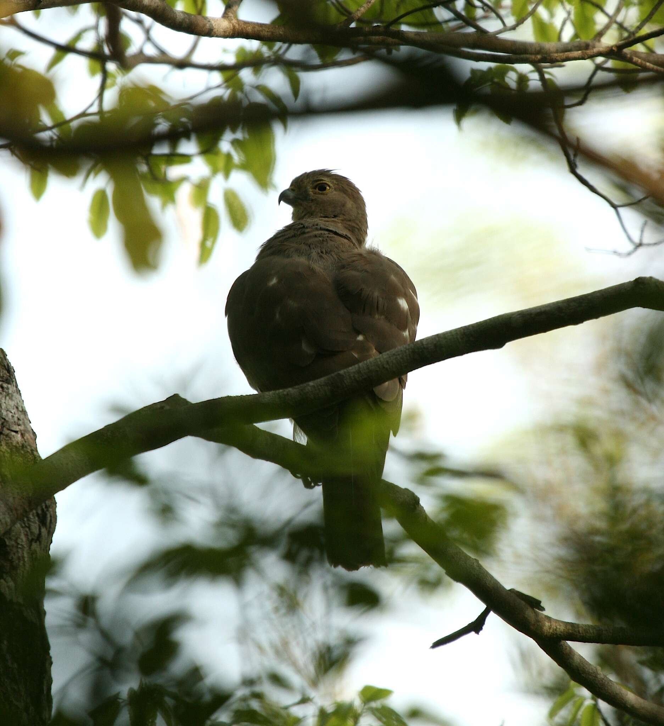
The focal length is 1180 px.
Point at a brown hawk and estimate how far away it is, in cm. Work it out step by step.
Pixel: (330, 335)
Endpoints: (307, 172), (362, 564)
Apparent size = sqrt((362 - 307)^2 + (564 - 172)^2) = 396 px
Physical size ≈ 34.8 cm
Depth = focal length * physical size / apparent size = 1180 * 34.8 / 396 = 103.7 cm
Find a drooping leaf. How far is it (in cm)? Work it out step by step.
Pixel: (133, 214)
Endpoints: (117, 160), (148, 268)
Apparent size = sqrt((148 - 117)^2 + (268 - 160)^2) = 112 px
Physical size ≈ 5.5 cm
Depth = focal length * physical size / apparent size = 1180 * 5.5 / 112 = 57.9 cm
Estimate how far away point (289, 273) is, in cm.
107.0
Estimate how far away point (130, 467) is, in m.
0.54
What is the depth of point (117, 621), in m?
0.51
